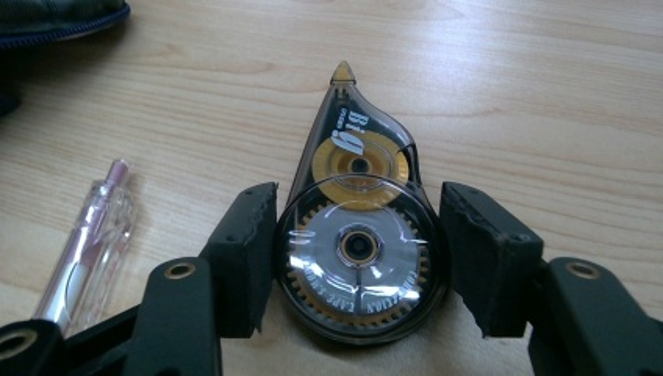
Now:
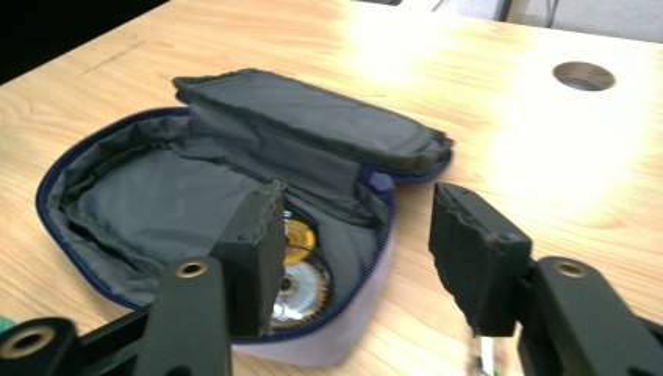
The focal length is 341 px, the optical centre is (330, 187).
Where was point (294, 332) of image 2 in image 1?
out of view
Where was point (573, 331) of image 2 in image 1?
on the gripper
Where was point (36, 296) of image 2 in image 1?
out of view
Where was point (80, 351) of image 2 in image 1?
on the gripper
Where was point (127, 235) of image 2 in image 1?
out of view
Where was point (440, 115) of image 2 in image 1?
out of view
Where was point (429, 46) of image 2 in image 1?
out of view
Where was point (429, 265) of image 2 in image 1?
[45, 184]
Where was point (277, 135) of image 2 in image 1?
out of view
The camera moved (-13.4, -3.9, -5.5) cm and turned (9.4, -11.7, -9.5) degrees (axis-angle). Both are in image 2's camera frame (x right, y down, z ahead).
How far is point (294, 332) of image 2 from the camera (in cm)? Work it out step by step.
Match in image 1: out of view, so can't triangulate
Depth by eye ≈ 14.0 cm
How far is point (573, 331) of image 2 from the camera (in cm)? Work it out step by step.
Match in image 1: it moves with the camera, so can't triangulate
Depth by eye ≈ 5.2 cm
